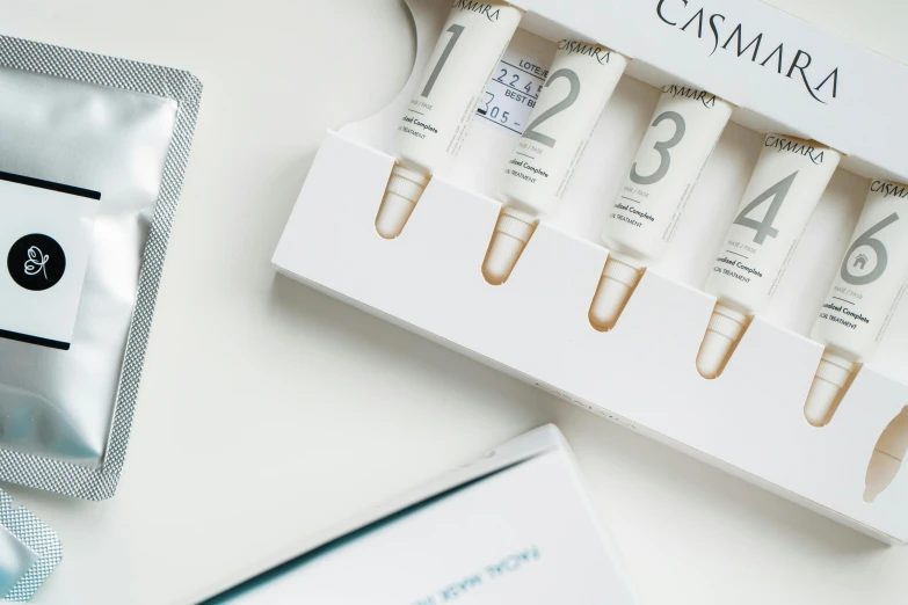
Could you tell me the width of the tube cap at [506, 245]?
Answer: I'd estimate 0.4 in.
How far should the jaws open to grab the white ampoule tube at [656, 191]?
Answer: 0.7 in, roughly.
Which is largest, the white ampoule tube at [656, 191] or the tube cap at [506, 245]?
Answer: The white ampoule tube is larger.
